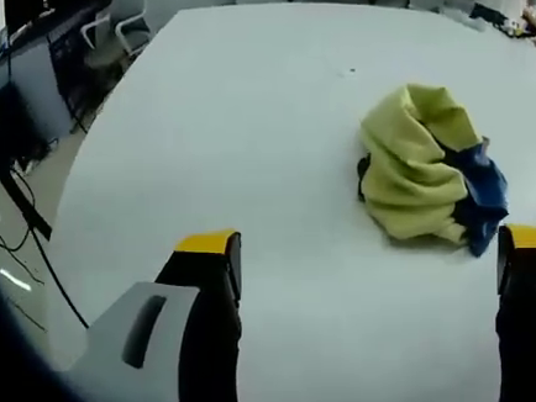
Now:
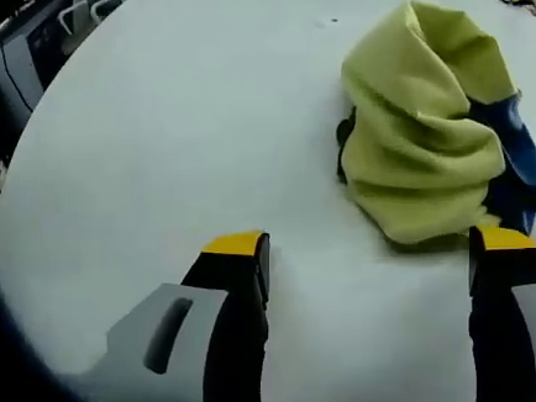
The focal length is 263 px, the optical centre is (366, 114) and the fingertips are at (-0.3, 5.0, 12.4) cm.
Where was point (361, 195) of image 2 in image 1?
[374, 209]
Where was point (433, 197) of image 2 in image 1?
[417, 211]
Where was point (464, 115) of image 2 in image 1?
[440, 160]
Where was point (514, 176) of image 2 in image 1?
[472, 200]
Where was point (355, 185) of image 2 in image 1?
[370, 202]
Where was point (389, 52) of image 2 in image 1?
[390, 121]
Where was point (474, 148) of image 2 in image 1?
[443, 182]
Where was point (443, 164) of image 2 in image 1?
[422, 191]
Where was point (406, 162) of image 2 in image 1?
[400, 189]
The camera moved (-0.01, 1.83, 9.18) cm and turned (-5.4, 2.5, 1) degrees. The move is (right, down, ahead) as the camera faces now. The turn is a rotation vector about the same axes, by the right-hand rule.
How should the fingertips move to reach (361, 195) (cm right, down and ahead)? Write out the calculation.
Same point in image 1: (374, 209)
Lens distortion: too large to triangulate
Depth ~ 15.5 cm
Right of the camera ~ -0.3 cm
Down from the camera ~ 5.0 cm
Offset = (right, down, depth) - fingertips = (-0.3, 5.0, 15.5) - (-0.3, 5.0, 12.4) = (0.0, 0.0, 3.1) cm
Between the fingers? no
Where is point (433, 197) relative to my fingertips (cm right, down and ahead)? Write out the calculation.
Same point in image 1: (417, 211)
Lens distortion: small
Without the rotation = (417, 211) rotated by (5.4, -2.5, -1) degrees = (405, 182)
Disparity in x = 405 - 433 = -28 px
Pixels from centre = 405 - 366 = 39 px
Depth = (focal length * move right - pixels from centre * move ahead) / disparity = (263 * (-0.01) - 39 * 9.18) / (-28) = (-2.63 - 358.02) / (-28) = -360.65 / (-28) = 12.9 cm
Right of the camera ~ 3.5 cm
Down from the camera ~ 4.4 cm
Offset = (right, down, depth) - fingertips = (3.5, 4.4, 12.9) - (-0.3, 5.0, 12.4) = (3.8, -0.6, 0.5) cm
Between the fingers? maybe
